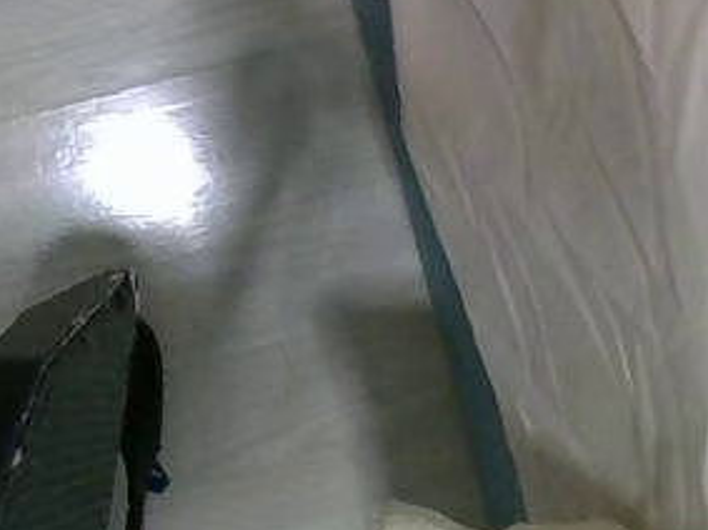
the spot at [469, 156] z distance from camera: 42.4 cm
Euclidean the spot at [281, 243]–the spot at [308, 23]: 15.0 cm
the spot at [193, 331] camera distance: 69.1 cm
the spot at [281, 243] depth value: 68.9 cm
